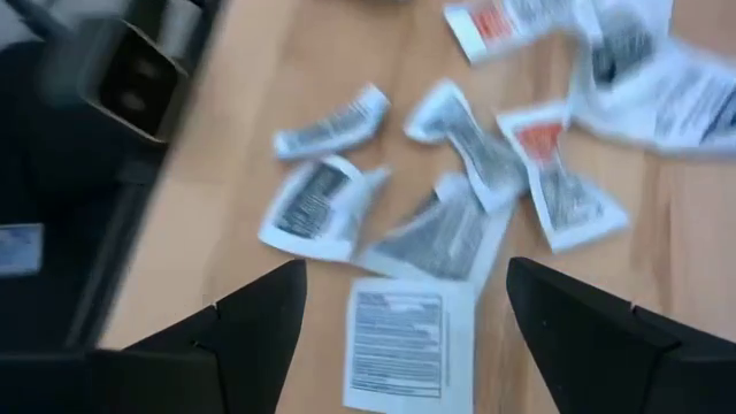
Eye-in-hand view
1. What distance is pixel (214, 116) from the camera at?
approximately 19.8 centimetres
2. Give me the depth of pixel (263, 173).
approximately 18.2 centimetres
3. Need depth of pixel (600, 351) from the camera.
approximately 6.9 centimetres
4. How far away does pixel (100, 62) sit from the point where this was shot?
approximately 15.5 centimetres
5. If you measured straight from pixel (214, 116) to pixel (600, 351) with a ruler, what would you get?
approximately 19.5 centimetres
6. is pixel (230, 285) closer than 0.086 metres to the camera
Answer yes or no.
no
